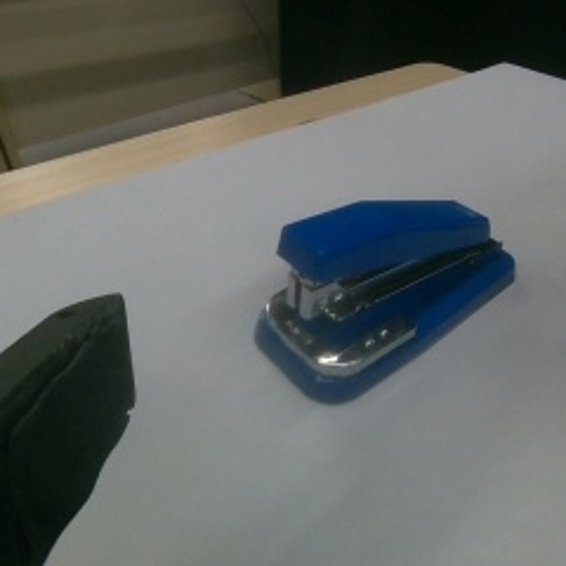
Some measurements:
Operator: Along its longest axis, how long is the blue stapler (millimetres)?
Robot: 116
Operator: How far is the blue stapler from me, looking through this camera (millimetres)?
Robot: 207
